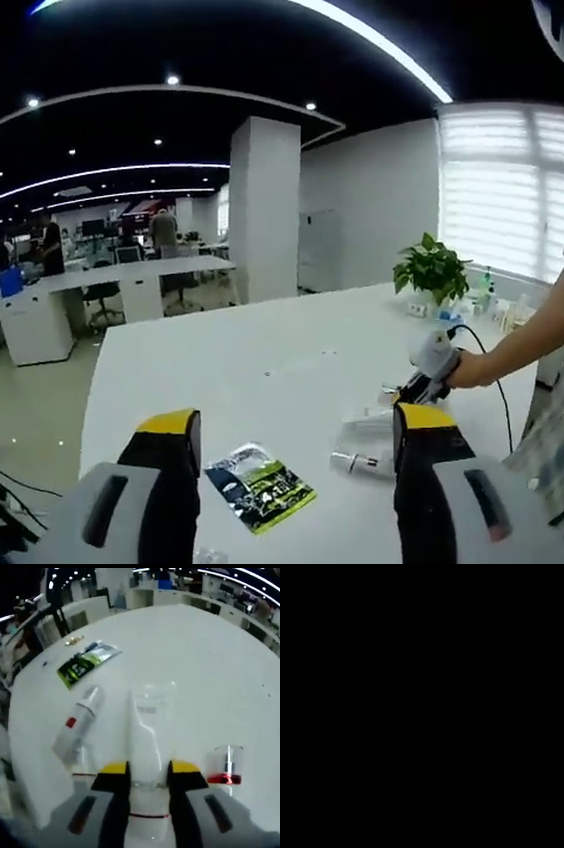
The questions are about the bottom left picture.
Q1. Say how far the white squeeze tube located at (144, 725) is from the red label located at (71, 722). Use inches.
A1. Approximately 4.0 inches.

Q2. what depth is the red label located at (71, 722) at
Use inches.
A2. The depth is 5.9 inches.

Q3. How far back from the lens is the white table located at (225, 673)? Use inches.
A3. Close to 8.9 inches.

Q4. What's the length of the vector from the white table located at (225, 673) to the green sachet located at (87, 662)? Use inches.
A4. About 13.0 inches, straight-line.

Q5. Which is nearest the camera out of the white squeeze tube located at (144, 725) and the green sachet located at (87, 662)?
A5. The white squeeze tube is nearer the lens.

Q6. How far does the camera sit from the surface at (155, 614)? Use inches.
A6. The camera is 17.5 inches from the surface at (155, 614).

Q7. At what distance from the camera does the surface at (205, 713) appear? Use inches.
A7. 7.2 inches from the camera.

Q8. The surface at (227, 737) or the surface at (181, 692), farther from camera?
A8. My answer is the surface at (181, 692).

